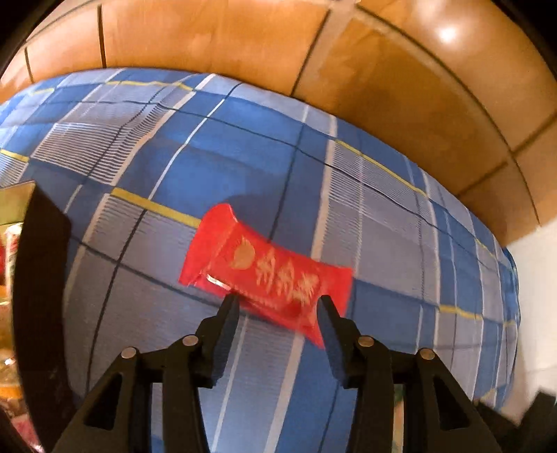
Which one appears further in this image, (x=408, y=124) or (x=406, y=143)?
(x=406, y=143)

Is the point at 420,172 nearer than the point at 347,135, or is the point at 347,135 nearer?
the point at 347,135

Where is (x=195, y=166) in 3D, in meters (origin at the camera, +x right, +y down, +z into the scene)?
(-0.067, -0.062, 0.159)

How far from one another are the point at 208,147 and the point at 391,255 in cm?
20.2

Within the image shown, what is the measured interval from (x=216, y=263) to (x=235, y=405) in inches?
3.73

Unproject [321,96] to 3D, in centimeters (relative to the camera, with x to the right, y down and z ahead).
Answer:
(6.5, -21.7, 25.8)

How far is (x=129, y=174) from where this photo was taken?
13.8cm

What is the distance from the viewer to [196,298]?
0.417ft

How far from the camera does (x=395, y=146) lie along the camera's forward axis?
29.7cm

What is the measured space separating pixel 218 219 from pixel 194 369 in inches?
3.94

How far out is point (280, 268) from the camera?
137 mm

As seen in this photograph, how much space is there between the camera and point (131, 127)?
0.502 feet

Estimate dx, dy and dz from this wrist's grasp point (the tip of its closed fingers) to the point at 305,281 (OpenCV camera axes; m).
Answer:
(0.019, -0.009, 0.010)

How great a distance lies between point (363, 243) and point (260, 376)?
141 mm

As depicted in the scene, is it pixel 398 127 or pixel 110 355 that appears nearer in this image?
pixel 110 355

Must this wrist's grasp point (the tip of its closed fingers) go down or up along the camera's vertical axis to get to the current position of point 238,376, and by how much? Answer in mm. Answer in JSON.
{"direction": "down", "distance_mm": 51}

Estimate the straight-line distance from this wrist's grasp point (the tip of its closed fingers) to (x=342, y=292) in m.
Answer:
0.052

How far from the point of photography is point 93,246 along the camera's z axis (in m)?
0.112

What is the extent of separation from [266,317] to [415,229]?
204 mm

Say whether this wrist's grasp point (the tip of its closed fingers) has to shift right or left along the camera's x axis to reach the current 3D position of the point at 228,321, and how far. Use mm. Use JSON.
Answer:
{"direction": "left", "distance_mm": 22}

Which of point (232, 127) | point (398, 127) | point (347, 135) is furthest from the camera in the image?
point (398, 127)

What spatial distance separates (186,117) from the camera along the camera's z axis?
0.175 m

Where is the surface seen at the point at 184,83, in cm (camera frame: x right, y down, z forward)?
(-11.6, -20.0, 19.4)

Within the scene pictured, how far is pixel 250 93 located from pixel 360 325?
0.278 metres

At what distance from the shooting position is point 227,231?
135 millimetres

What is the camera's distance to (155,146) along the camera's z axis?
0.153 m

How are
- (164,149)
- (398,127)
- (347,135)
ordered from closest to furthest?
(164,149) → (347,135) → (398,127)
